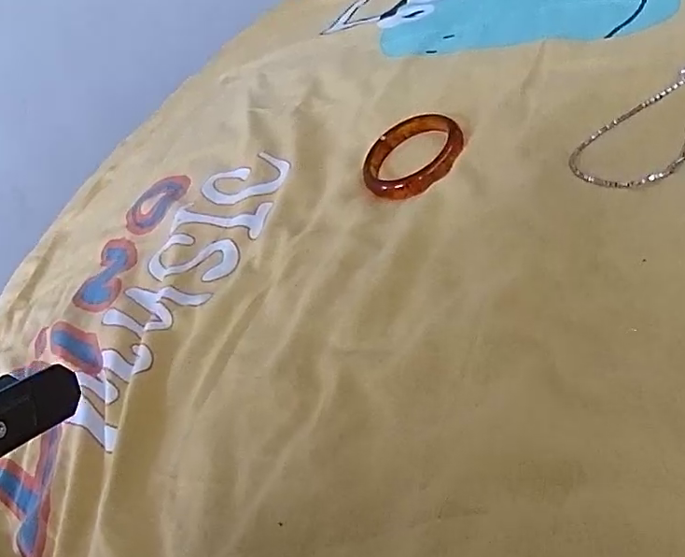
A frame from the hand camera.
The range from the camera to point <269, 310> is 35.5 cm.
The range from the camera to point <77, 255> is 65.0 cm.
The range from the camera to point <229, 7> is 198.2 cm.
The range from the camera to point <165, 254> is 48.2 cm.
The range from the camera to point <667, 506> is 16.1 cm.
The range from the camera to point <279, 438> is 27.5 cm.
